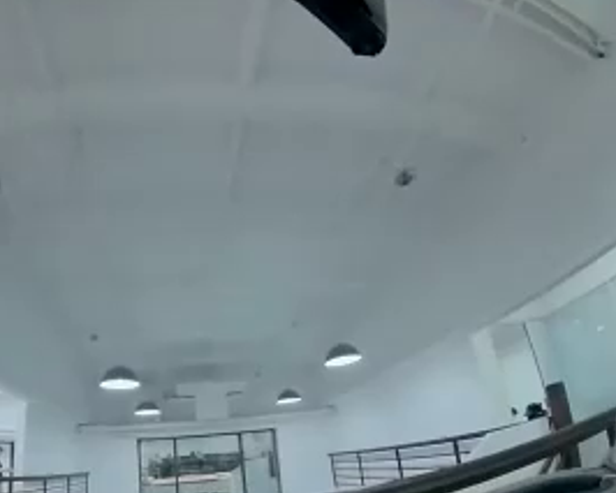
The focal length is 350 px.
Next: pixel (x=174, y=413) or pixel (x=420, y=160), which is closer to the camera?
pixel (x=420, y=160)

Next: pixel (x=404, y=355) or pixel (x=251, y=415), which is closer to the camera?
pixel (x=404, y=355)

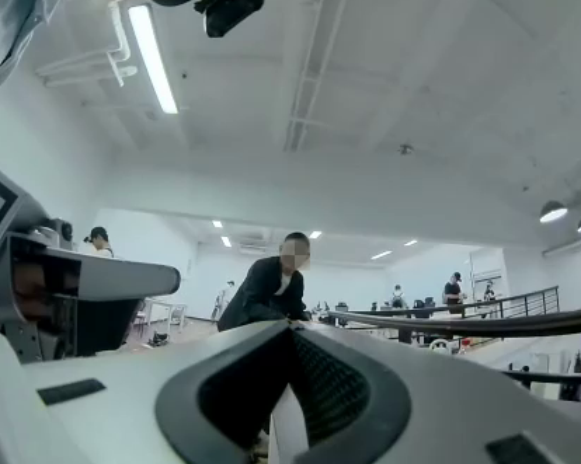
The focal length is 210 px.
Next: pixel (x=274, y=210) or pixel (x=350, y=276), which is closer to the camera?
pixel (x=274, y=210)

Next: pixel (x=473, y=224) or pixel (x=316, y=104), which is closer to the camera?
pixel (x=316, y=104)

